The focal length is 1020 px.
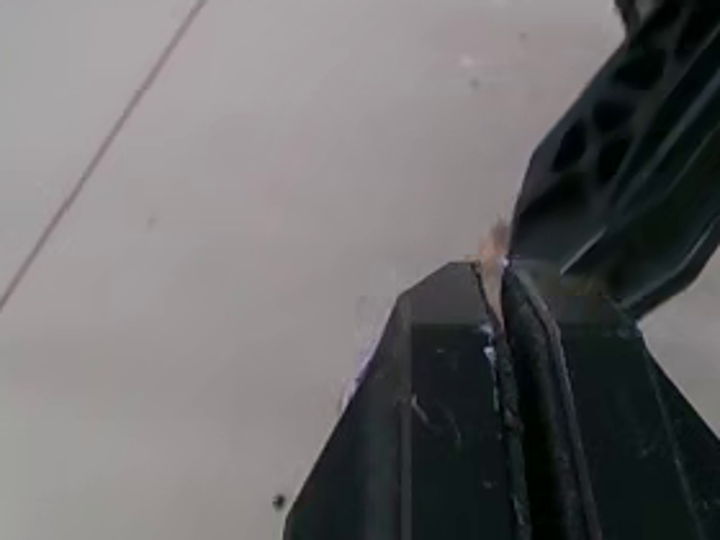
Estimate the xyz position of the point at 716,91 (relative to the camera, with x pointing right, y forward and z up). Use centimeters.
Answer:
(5.5, 15.3, 2.8)

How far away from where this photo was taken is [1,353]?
0.259m

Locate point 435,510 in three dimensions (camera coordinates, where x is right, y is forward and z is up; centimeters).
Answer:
(0.5, 6.3, -1.5)

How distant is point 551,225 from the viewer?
0.503ft

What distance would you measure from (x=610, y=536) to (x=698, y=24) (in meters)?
0.121

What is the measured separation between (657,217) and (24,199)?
0.202 m

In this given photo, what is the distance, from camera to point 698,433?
6.8 centimetres

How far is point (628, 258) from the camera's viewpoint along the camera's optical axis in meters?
0.150

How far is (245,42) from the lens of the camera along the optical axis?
337 mm

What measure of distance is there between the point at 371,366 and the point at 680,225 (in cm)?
9.4

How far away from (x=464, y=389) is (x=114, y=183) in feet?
0.792

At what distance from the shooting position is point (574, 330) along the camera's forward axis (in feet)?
0.245

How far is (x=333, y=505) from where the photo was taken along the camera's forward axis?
0.067m

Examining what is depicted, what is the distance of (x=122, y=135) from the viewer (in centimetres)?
31.0

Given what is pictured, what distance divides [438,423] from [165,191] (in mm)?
236

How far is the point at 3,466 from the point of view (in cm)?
23.8

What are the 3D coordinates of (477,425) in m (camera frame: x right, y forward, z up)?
(0.008, 0.068, -0.010)
